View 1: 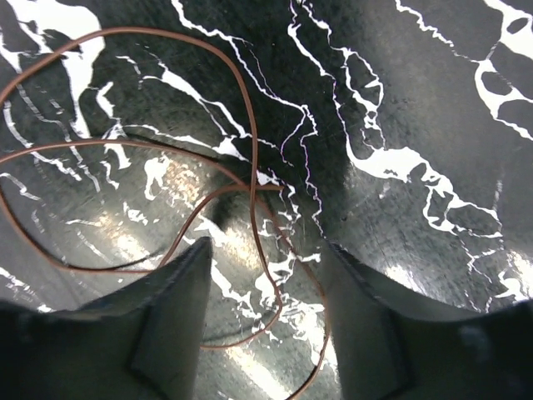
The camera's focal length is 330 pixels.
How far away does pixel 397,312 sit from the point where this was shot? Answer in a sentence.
The camera sees pixel 397,312 at a depth of 0.068 m.
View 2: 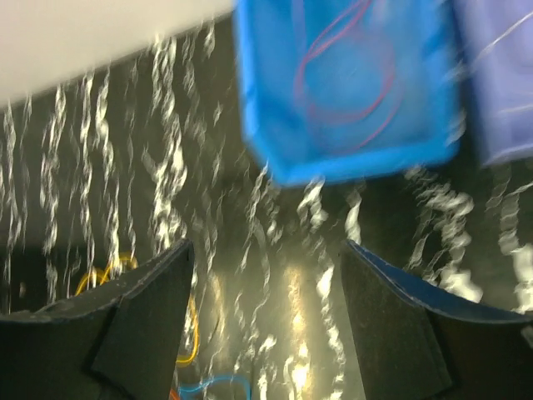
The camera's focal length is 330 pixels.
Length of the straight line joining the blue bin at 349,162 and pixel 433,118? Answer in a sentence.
The 3D distance between the blue bin at 349,162 and pixel 433,118 comes to 0.073 m.
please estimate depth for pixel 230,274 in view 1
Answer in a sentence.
Looking through the camera, pixel 230,274 in view 1 is about 0.168 m away.
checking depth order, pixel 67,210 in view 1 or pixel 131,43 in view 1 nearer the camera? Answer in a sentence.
Of pixel 131,43 in view 1 and pixel 67,210 in view 1, the one nearer the lens is pixel 131,43 in view 1.
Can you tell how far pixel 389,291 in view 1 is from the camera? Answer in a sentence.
The camera sees pixel 389,291 in view 1 at a depth of 0.086 m.
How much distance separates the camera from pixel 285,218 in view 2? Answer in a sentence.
The range from the camera to pixel 285,218 in view 2 is 0.370 m.
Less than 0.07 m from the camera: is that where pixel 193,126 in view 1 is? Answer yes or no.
No
